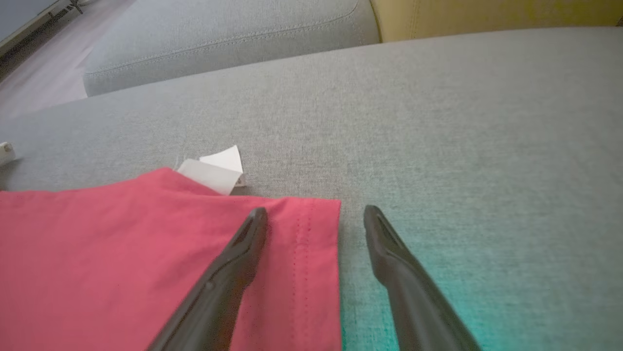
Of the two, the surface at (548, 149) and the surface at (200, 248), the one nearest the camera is the surface at (200, 248).
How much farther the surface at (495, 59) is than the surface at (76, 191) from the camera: 2.8 centimetres.
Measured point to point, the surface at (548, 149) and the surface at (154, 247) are 21.1 centimetres apart.
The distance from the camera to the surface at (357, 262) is 10.7 centimetres.
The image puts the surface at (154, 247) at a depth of 11.2 centimetres.
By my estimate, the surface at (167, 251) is 10.9 centimetres from the camera.
